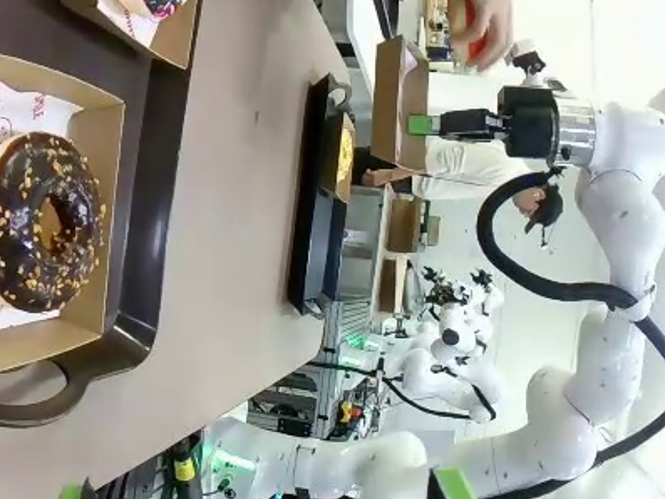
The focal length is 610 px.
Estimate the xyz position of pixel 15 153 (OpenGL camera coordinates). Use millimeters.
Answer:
(-151, 49, -263)

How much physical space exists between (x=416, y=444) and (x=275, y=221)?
1.815 ft

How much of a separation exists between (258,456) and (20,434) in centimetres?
79.1

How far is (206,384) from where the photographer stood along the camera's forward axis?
2.103ft

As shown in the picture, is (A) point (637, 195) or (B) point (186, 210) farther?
(A) point (637, 195)

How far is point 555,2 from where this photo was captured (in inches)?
170.49

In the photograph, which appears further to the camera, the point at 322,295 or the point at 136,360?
the point at 322,295

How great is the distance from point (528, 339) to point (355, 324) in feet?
6.286

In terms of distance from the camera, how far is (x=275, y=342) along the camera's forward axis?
0.915m

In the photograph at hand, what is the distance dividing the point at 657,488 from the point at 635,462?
1.288 feet

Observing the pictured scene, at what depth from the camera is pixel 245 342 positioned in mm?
764

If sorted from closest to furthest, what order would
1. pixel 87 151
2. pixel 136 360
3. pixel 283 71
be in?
pixel 87 151, pixel 136 360, pixel 283 71

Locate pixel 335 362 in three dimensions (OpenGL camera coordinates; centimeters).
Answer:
(2.0, -53.6, -285.6)

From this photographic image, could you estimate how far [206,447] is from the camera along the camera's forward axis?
103.0 centimetres

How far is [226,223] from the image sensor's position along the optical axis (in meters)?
0.662

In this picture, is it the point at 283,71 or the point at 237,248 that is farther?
the point at 283,71

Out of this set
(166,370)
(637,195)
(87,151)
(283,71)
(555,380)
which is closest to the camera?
(87,151)

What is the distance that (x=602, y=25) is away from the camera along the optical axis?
4.101 m

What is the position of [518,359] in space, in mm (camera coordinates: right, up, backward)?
(1387, -792, -4315)

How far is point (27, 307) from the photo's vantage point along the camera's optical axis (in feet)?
0.908

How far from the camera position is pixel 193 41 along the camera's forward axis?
438 millimetres

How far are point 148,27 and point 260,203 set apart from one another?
393 mm

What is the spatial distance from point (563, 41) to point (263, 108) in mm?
4340
